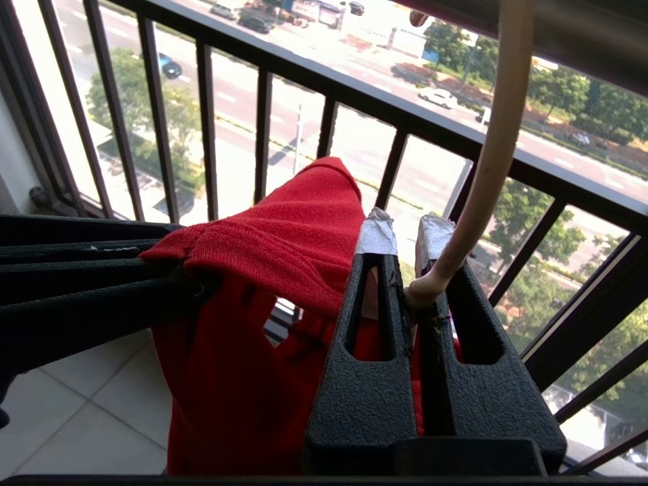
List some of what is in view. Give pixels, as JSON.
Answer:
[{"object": "thin cream-white wire hanger", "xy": [495, 142]}]

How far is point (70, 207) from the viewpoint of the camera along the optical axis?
164.5 cm

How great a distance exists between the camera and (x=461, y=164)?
31.67 inches

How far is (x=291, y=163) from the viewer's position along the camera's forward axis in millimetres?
1029

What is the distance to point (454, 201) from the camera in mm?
851
